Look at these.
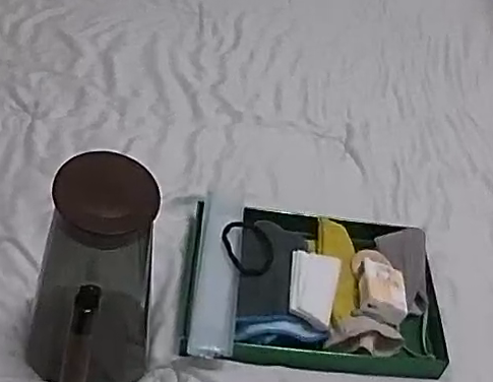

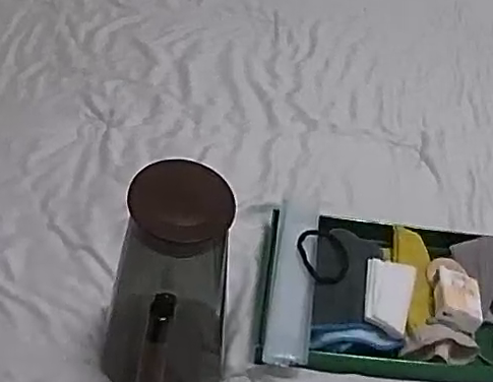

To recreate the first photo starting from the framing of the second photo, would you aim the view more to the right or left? right
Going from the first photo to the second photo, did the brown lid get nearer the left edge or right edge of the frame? right edge
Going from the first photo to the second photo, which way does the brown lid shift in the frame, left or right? right
